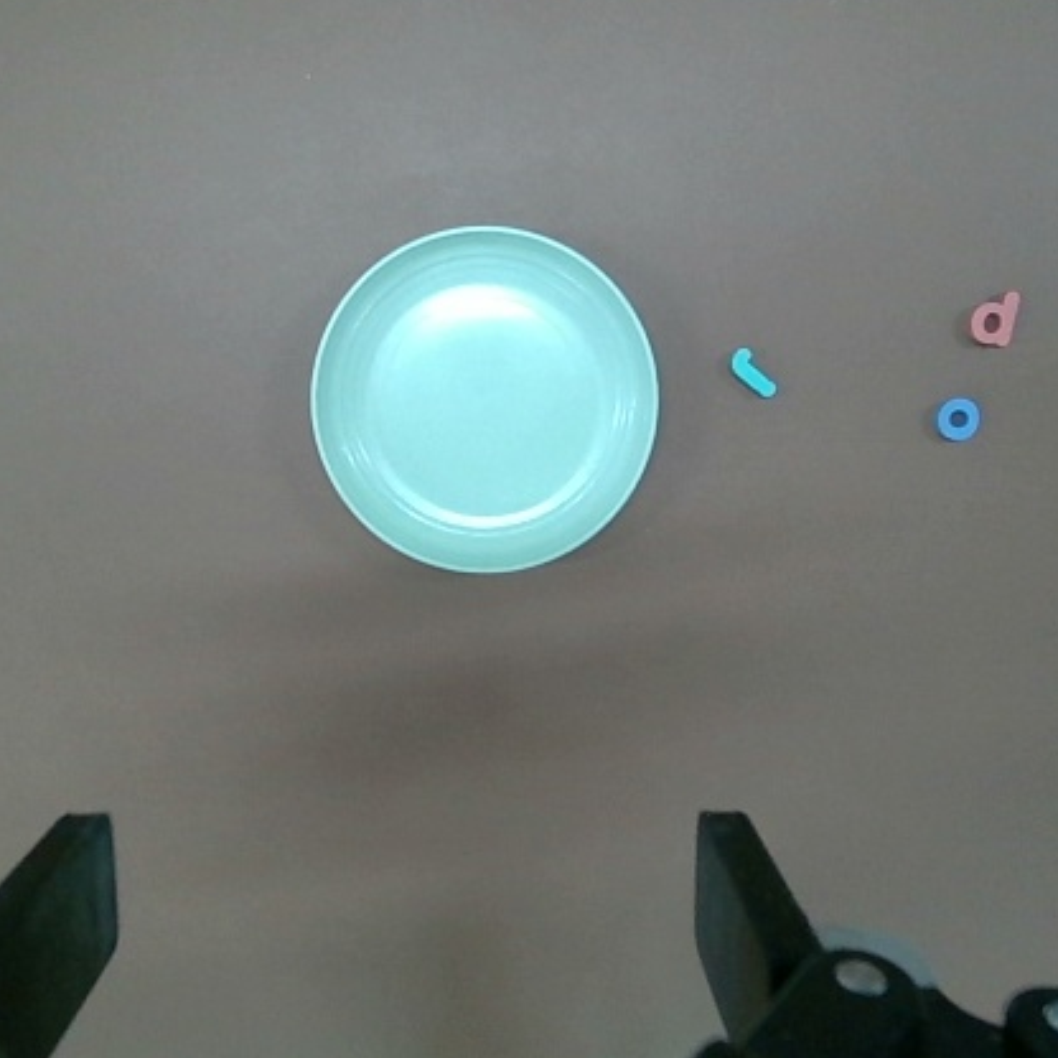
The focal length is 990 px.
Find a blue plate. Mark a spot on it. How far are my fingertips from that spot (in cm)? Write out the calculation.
Where the fingertips would meet: at (408, 834), depth ≈ 16.4 cm
Blue plate: at (481, 387), depth ≈ 58.1 cm
Forward = object depth - fingertip depth = 58.1 - 16.4 = 41.7 cm
Right of the fingertips ≈ 1.7 cm
Down from the fingertips ≈ -10.5 cm
Distance = √(forward² + right² + down²) = √(41.7² + 1.7² + (-10.5)²) = 43.0 cm
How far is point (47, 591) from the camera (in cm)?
60.2
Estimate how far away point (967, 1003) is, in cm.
63.0
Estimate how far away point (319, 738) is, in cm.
61.2
